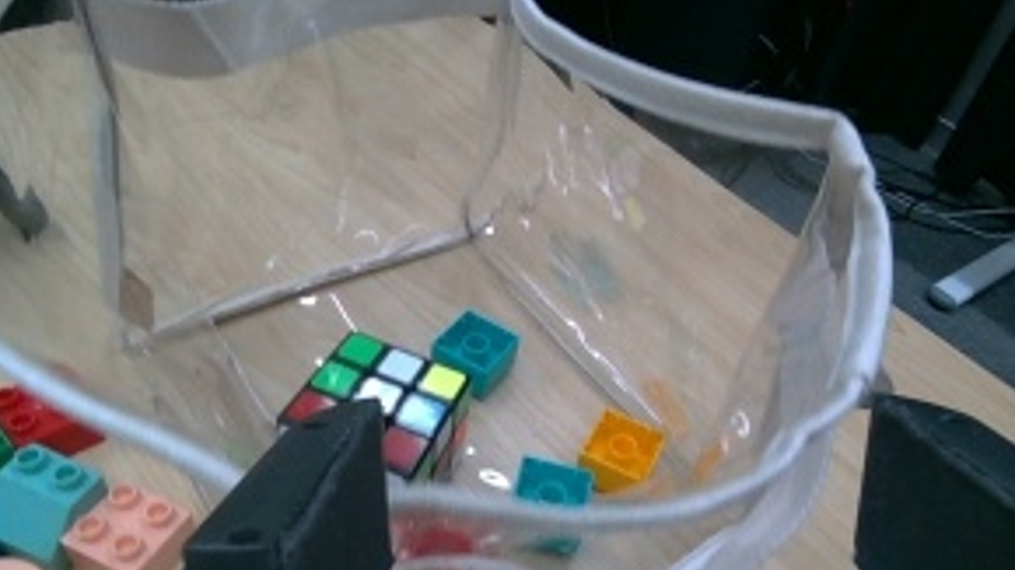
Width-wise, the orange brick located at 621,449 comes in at 34 mm.
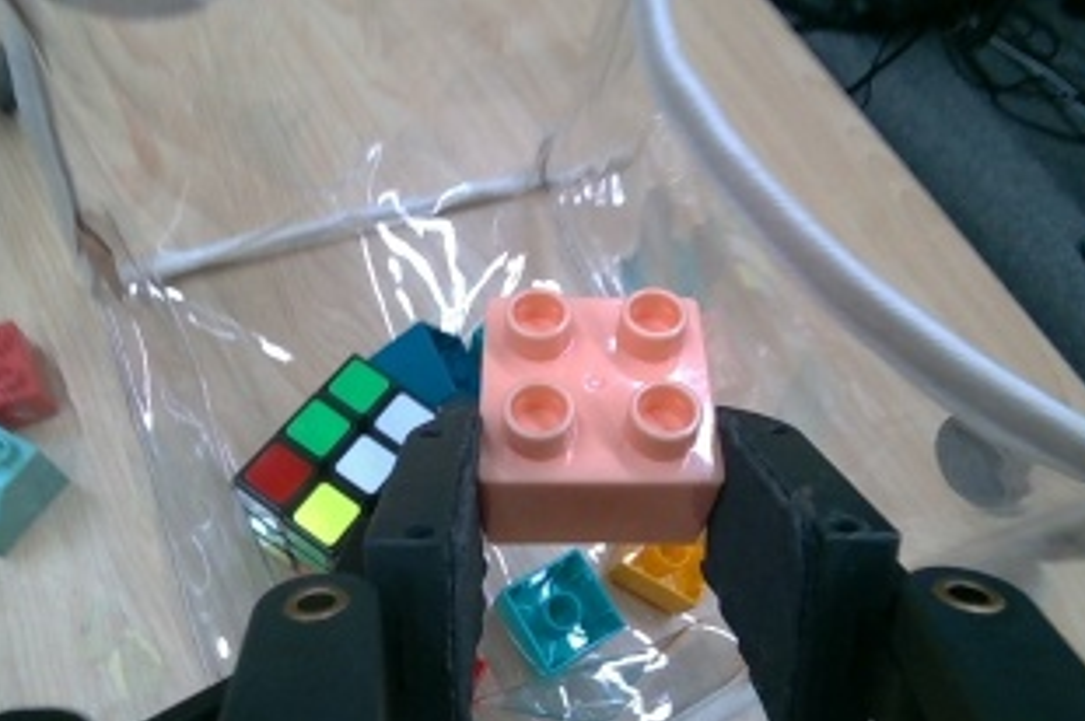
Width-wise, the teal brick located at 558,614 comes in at 34 mm.
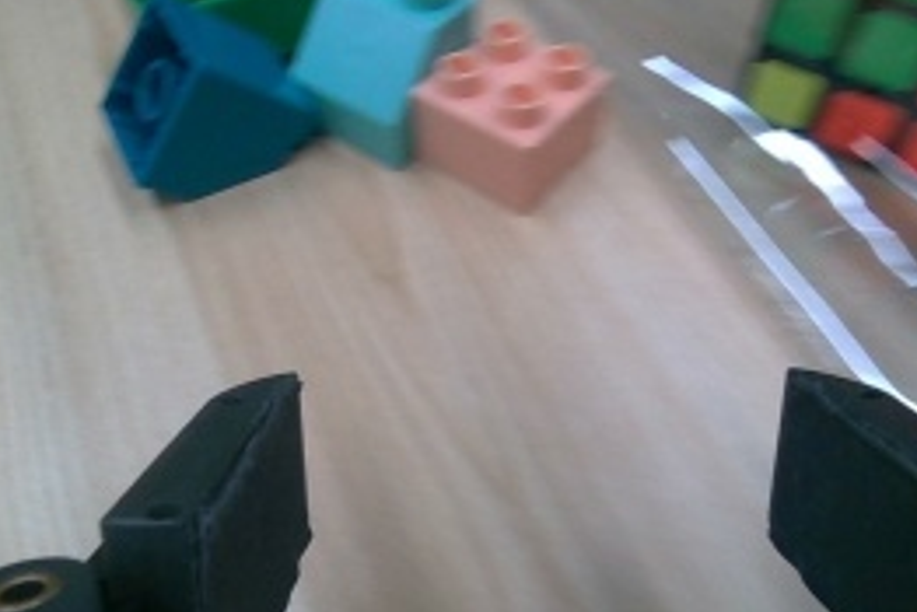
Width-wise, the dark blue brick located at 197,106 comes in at 43 mm.
